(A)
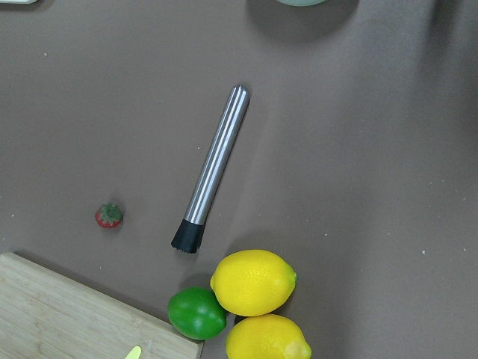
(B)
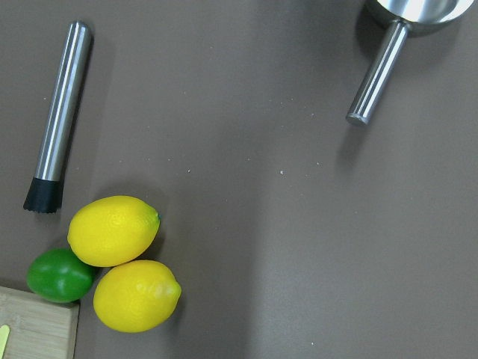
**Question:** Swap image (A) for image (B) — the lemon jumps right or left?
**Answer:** left

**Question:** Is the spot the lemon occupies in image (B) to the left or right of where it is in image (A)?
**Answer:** left

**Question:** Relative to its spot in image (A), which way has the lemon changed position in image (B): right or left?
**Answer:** left

